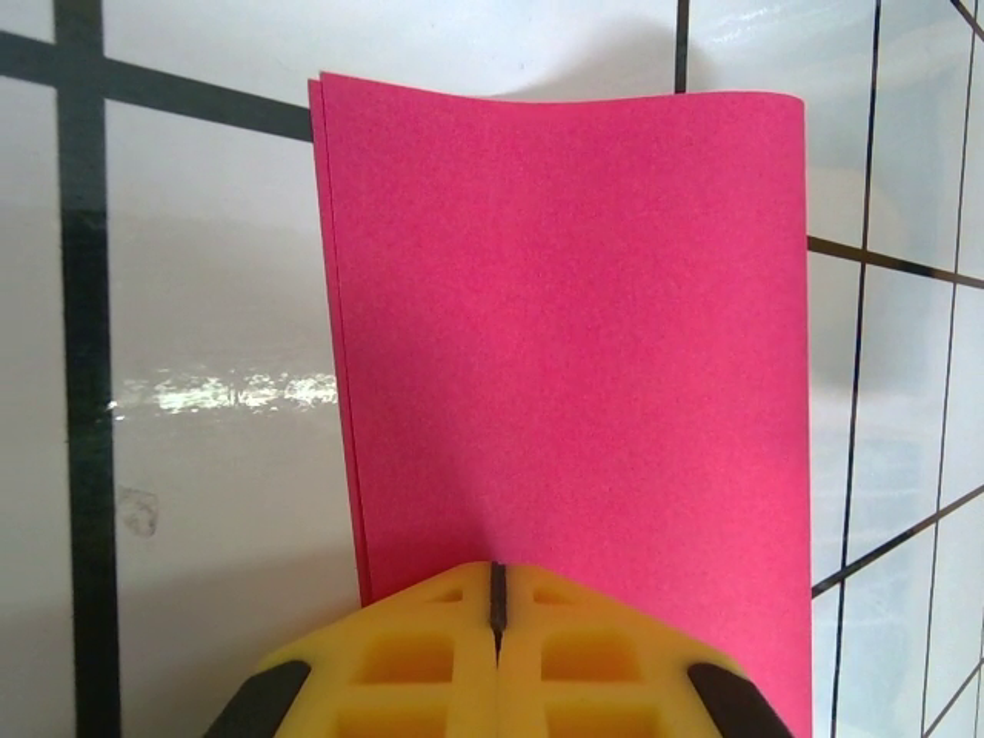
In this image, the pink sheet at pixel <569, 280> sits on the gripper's right.
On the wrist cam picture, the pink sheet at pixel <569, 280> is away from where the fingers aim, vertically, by 4 centimeters up.
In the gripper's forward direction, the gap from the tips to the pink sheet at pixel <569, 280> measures 3 centimeters.
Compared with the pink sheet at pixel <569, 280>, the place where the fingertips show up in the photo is lower.
